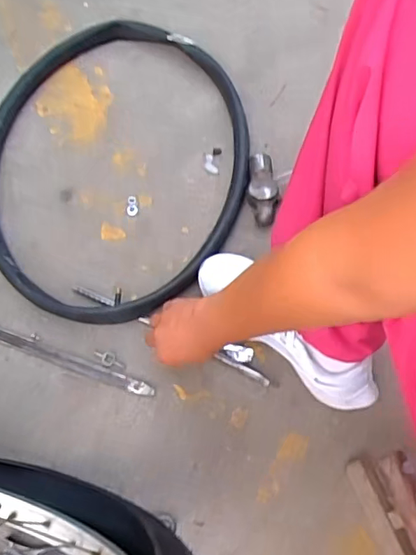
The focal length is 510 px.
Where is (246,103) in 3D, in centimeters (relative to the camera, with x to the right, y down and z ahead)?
(6.1, -27.4, 80.3)

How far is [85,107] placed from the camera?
815mm

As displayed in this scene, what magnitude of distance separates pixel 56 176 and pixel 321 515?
0.601 m

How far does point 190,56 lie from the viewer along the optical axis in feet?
2.644

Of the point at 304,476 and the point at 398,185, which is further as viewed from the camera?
the point at 304,476

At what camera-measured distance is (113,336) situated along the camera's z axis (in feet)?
2.273

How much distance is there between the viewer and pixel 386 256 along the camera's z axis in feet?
0.969

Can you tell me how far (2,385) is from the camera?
26.94 inches

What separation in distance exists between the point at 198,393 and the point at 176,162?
34.9 cm

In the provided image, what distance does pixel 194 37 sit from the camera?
83.3 cm

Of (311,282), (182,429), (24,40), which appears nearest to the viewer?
(311,282)

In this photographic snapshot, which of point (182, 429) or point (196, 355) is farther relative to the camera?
point (182, 429)

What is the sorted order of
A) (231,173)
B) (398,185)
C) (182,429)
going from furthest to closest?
(231,173) → (182,429) → (398,185)

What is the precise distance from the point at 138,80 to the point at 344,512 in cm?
68.1

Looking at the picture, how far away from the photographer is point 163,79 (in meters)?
0.796

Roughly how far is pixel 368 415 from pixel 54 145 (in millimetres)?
604

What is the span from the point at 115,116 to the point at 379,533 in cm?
68.6

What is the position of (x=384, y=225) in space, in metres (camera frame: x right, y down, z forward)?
(0.101, -0.030, 0.289)

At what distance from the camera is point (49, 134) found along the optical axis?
800mm

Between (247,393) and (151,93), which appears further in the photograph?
(151,93)

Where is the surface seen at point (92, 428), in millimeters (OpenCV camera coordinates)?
(-150, 196, 658)

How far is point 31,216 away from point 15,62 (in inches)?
11.22

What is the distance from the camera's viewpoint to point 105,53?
2.680 ft
